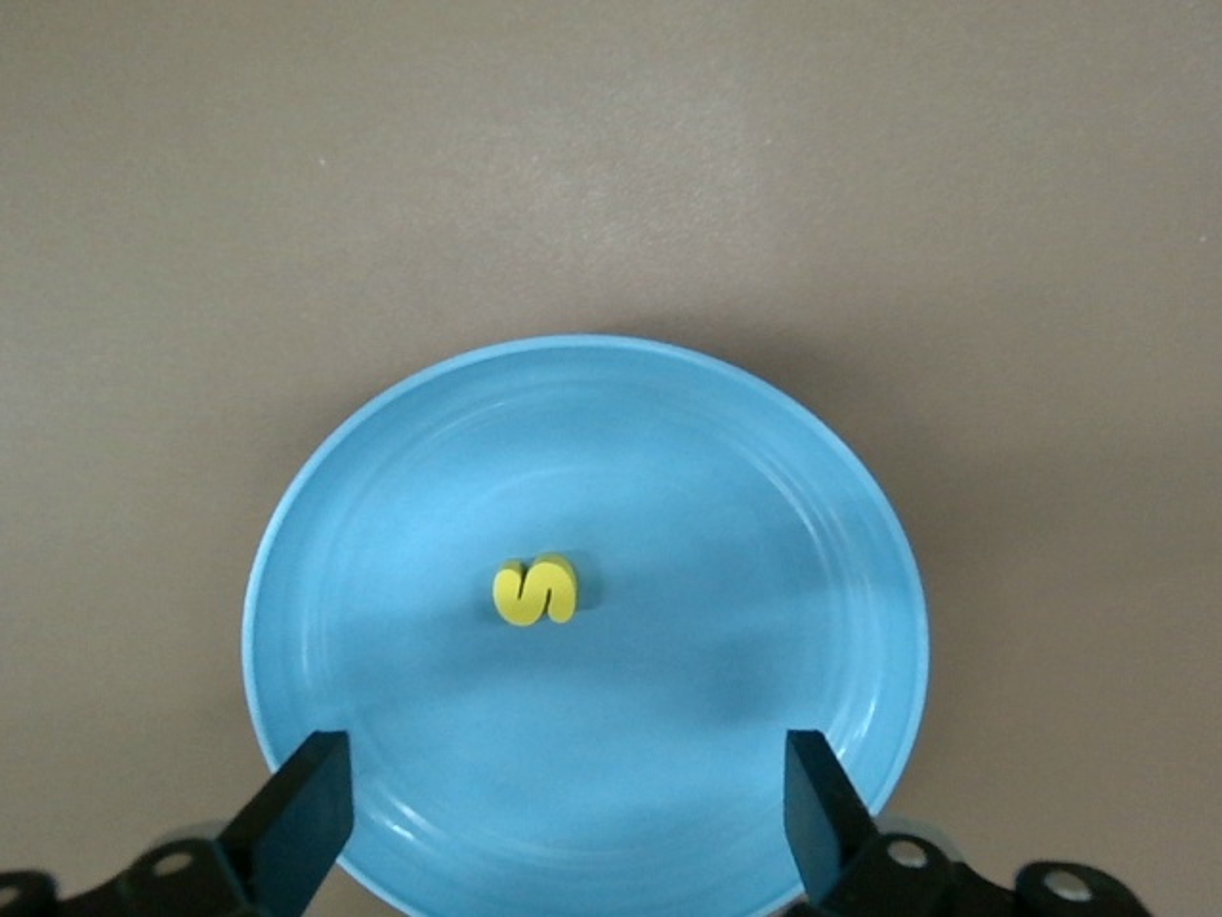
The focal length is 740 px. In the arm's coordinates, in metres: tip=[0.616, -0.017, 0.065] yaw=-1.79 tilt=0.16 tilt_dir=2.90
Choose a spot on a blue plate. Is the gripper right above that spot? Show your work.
Blue plate: pixel (583, 765)
Spot straight below the gripper: (583, 613)
Offset right in the picture: about -0.002 m
Offset up in the picture: about -0.052 m
Picture right, in the arm's axes = (cos(yaw), sin(yaw)) = (cos(-1.79), sin(-1.79)) = (-0.217, -0.976)
Picture up, in the arm's axes = (-sin(yaw), cos(yaw)) = (0.976, -0.217)
Move = offset right * picture right + offset up * picture up = -0.002 * (-0.217, -0.976) + (-0.052) * (0.976, -0.217) = (-0.050, 0.013) m
New position = tip + move = (0.616, -0.017) + (-0.050, 0.013) = (0.566, -0.004) m
Length of the move = sqrt((-0.050)^2 + 0.013^2) = 0.052 m
Lined up (within 0.02 m)? 0.052 >= 0.02, so no
